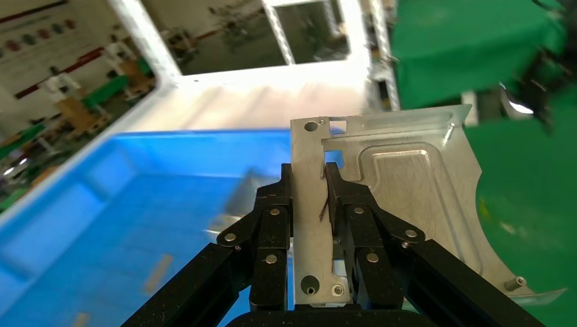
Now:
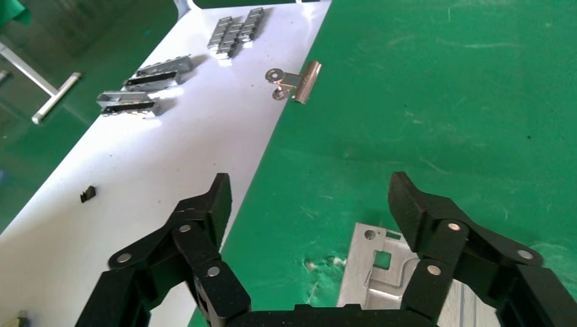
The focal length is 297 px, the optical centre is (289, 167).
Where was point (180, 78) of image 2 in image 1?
hidden
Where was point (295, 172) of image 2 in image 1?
out of view
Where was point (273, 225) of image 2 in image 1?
out of view
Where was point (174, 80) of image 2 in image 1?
hidden
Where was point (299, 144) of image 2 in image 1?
out of view
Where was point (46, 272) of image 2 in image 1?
out of view
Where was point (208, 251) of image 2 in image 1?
on the gripper
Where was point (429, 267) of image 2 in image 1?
on the gripper
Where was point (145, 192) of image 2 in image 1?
out of view
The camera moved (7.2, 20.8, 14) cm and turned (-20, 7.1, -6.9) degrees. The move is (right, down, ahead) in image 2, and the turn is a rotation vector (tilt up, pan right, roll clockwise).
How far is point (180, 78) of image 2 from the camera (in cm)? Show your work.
Same point in image 1: hidden, so can't triangulate
Estimated depth ≈ 63.2 cm
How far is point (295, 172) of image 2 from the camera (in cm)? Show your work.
Same point in image 1: out of view, so can't triangulate
Estimated depth ≈ 29.3 cm
